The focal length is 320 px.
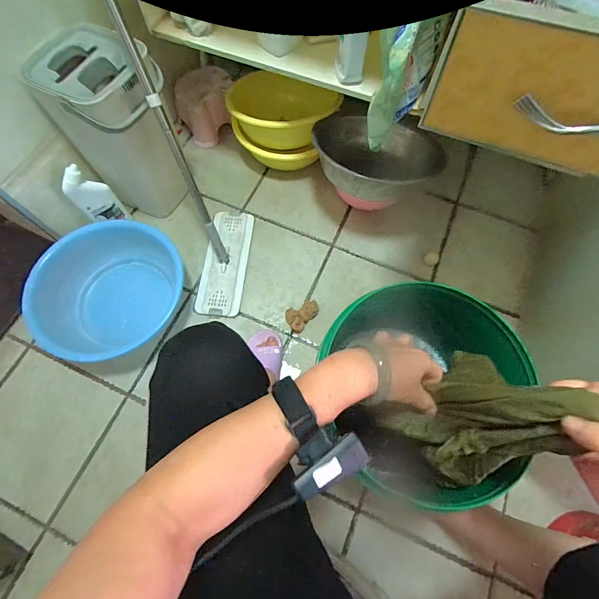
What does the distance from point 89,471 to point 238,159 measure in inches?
38.35

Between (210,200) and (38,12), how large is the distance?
0.515 metres

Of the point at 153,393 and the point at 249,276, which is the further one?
the point at 249,276

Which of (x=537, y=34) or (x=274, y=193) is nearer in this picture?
(x=537, y=34)

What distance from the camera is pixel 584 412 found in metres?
0.251

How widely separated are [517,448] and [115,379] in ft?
2.753

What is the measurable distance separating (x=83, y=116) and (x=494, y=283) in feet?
3.594

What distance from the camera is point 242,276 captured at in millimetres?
906

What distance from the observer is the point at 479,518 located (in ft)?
1.836

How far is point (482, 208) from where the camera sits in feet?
3.460

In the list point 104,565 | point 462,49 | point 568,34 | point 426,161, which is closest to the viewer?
point 104,565

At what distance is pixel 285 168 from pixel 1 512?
1144 millimetres

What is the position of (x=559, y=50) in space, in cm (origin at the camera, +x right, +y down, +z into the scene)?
(26.4, -25.3, 32.5)

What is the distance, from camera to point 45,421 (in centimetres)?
77.0

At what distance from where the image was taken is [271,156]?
1.023 metres

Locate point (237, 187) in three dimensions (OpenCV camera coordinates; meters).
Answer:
(-0.200, -0.362, 1.031)

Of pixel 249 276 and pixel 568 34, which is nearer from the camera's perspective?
pixel 568 34

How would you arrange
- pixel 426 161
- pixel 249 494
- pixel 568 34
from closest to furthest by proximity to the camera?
1. pixel 249 494
2. pixel 568 34
3. pixel 426 161

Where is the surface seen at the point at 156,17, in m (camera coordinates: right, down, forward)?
(-0.327, -0.644, 0.730)

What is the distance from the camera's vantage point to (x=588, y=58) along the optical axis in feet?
1.070

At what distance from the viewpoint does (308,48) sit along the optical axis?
0.719 metres

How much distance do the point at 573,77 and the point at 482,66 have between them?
96 mm

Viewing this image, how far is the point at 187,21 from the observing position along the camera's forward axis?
0.700m
